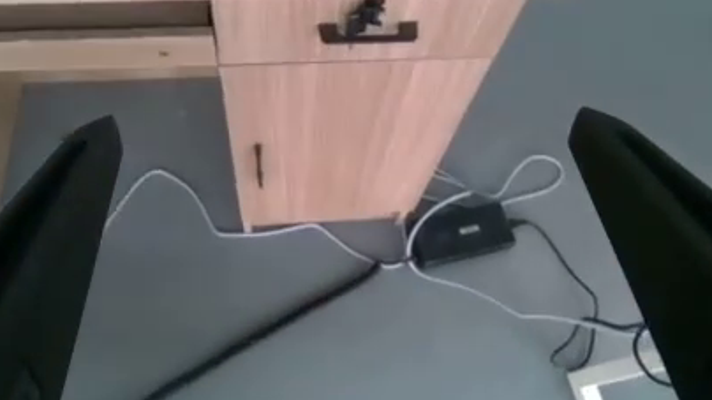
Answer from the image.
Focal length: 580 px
How far is the cupboard door seen at x=342, y=110 from where the picture was taken?
A: 106.0 cm B: 50.3 cm C: 153.9 cm D: 73.0 cm
Answer: D: 73.0 cm
For my depth test, please say which of the spot at x=212, y=388 and the spot at x=487, y=182 is the farther object.
A: the spot at x=487, y=182 B: the spot at x=212, y=388
Answer: A: the spot at x=487, y=182
Find the distance between the spot at x=559, y=18 and the camera.
A: 24.4 cm B: 154.3 cm C: 45.1 cm D: 83.4 cm
Answer: B: 154.3 cm
If I'm looking through this camera, how far away is the spot at x=133, y=147?
A: 26.9 cm B: 115.4 cm C: 55.7 cm D: 239.2 cm
Answer: B: 115.4 cm
Along the viewing direction, how far away is the spot at x=205, y=247?
A: 183.7 cm B: 111.1 cm C: 303.9 cm
Answer: B: 111.1 cm
How much distance lies between the cupboard door seen at x=342, y=110 and the spot at x=559, y=18, point to point?
A: 57.7 cm B: 104.9 cm C: 31.7 cm
Answer: B: 104.9 cm
How far do you reckon the spot at x=570, y=319 is from the spot at x=205, y=247?
A: 21.4 cm B: 11.6 cm C: 39.5 cm D: 73.0 cm
Answer: D: 73.0 cm
